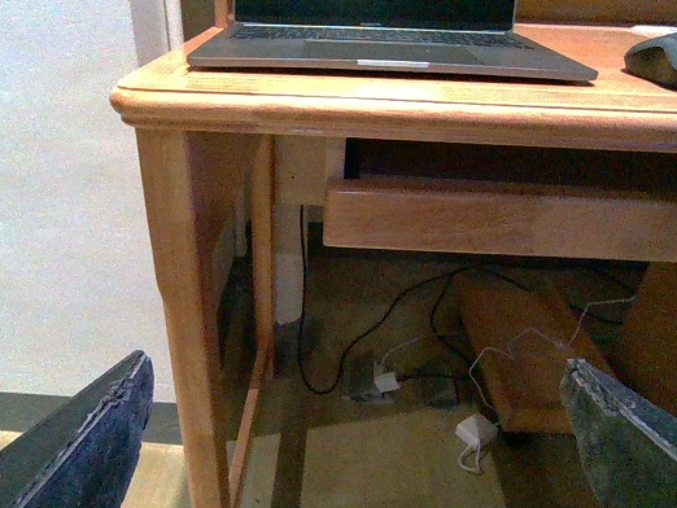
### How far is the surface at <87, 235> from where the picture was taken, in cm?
70.2 centimeters

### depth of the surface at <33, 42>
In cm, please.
58.1 centimeters

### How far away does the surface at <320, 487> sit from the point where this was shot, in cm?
90.4 centimeters

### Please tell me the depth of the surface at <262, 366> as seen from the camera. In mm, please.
1027 millimeters

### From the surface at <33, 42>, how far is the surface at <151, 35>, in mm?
133 millimeters

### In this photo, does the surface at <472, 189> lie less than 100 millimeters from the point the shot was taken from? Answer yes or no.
no

